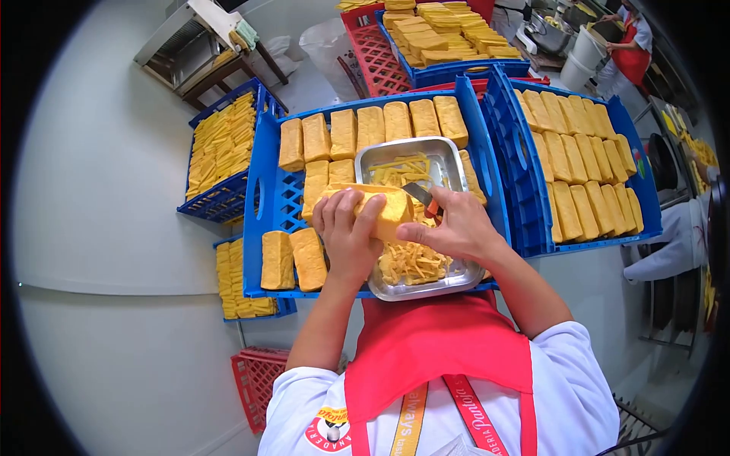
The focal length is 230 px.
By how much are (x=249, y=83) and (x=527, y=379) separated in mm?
1794

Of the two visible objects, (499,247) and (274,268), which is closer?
(499,247)

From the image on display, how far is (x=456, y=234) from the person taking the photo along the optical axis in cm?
26.8

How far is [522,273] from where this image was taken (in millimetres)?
261

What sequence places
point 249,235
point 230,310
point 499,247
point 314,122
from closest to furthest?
1. point 499,247
2. point 249,235
3. point 314,122
4. point 230,310

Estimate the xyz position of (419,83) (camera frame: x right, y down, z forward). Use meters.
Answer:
(0.165, -0.508, 0.654)

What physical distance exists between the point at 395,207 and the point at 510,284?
187 mm

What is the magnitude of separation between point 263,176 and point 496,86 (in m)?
0.65

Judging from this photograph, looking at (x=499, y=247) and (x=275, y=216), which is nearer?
(x=499, y=247)

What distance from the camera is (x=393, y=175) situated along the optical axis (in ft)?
1.54

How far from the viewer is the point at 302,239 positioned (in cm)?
51.0

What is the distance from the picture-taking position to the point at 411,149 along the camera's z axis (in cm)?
50.0

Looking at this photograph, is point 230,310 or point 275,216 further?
point 230,310

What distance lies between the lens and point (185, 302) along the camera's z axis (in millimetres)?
1122

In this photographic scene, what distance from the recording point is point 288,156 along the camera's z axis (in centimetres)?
53.7

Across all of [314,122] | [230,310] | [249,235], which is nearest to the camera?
[249,235]

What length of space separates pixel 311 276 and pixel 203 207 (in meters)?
1.17

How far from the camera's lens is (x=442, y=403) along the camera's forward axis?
0.18 m

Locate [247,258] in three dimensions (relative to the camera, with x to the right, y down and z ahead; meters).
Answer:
(-0.270, 0.053, 0.461)

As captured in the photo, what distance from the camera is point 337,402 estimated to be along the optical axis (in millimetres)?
231

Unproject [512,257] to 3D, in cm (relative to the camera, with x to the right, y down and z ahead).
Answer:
(18.5, 3.0, 26.4)

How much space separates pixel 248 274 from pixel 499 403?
503 mm

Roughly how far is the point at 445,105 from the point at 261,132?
472 mm
